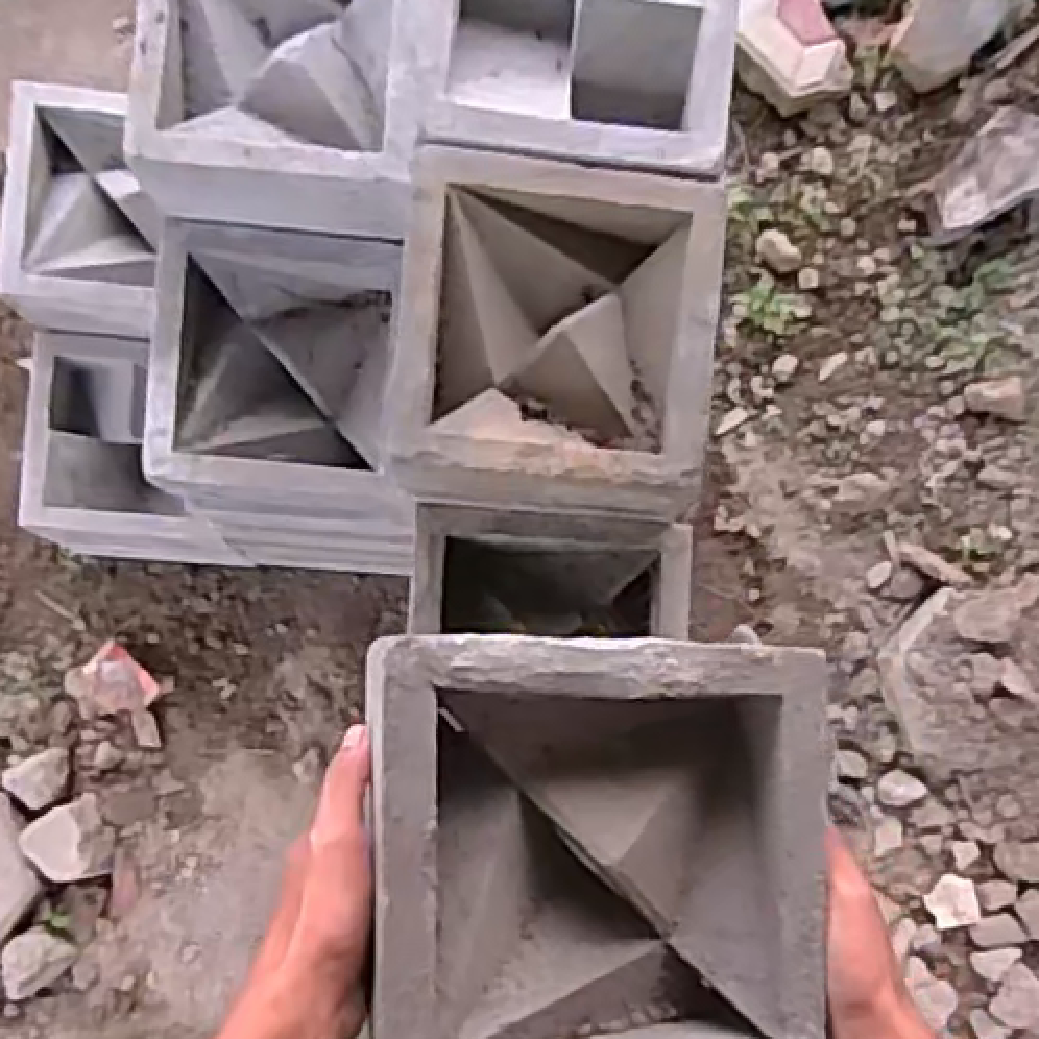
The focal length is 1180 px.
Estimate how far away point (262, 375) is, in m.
0.893
